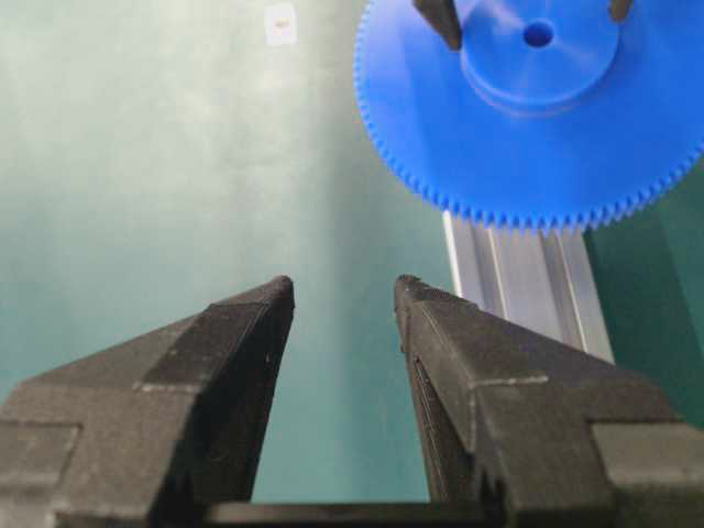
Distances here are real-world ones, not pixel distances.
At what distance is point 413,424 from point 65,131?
27.4cm

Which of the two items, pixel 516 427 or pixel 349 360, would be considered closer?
pixel 516 427

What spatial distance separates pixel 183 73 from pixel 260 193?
0.105 m

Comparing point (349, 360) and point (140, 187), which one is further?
point (140, 187)

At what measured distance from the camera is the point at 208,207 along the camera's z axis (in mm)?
390

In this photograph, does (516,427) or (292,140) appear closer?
(516,427)

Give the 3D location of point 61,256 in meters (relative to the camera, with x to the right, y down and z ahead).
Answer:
(-0.157, -0.010, 0.392)

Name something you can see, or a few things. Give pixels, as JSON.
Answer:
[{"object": "gear", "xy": [528, 122]}]

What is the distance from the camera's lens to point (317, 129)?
15.78 inches

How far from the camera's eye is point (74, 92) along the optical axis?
443 millimetres

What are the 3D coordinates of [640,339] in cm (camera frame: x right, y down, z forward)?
(13.2, 2.9, 32.1)

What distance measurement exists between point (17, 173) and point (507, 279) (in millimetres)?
292

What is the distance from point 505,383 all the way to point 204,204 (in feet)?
1.068

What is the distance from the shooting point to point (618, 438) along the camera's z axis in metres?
0.076

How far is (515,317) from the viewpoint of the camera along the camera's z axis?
0.317 metres

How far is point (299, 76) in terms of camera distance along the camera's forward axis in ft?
1.376

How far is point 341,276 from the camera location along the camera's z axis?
35.9 centimetres

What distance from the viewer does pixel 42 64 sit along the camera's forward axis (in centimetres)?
45.9
